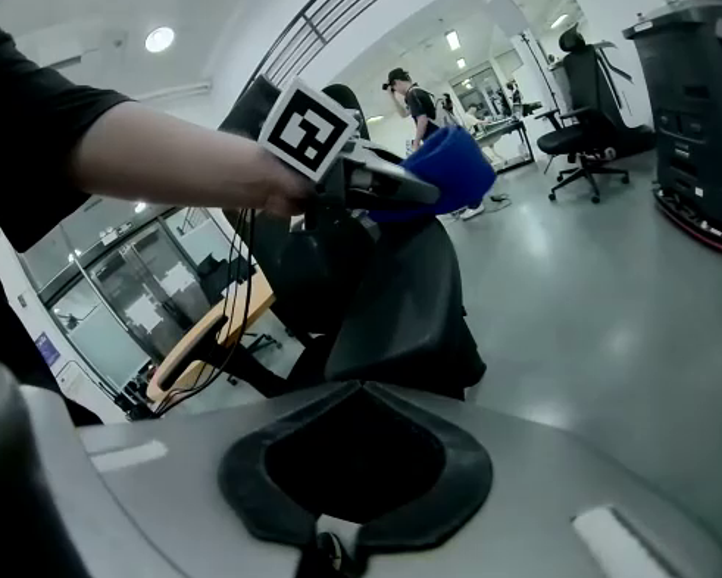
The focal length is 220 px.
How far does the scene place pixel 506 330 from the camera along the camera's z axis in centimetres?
94.3

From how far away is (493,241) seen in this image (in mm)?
1513

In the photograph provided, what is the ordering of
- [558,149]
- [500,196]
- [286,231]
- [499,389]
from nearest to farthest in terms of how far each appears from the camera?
[286,231], [499,389], [558,149], [500,196]

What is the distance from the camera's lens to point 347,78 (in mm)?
2652

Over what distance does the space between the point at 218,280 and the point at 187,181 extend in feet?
7.864

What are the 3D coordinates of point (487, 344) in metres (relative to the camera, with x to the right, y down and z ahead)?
(0.594, 0.271, 0.955)

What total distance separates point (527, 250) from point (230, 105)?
5.804 metres

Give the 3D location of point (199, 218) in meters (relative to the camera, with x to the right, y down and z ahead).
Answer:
(-3.370, -1.413, 3.884)

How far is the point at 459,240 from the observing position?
1.839m

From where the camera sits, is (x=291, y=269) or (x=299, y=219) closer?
(x=299, y=219)

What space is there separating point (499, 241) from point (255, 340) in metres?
2.656

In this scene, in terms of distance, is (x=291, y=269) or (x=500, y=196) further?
(x=500, y=196)

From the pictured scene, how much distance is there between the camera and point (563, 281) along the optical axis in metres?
0.892

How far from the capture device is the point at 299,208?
229 mm

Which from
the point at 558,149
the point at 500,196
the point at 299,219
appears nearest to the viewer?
the point at 299,219

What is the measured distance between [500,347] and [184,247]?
5.017 metres

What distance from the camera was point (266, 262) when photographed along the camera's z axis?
653mm

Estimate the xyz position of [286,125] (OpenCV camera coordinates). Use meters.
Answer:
(-0.062, -0.131, 0.148)

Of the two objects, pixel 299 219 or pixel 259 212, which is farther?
pixel 259 212

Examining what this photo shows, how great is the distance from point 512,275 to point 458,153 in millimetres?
1258

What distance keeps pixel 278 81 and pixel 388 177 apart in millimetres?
4593

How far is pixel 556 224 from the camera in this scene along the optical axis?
1186 mm

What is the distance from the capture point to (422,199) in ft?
0.733
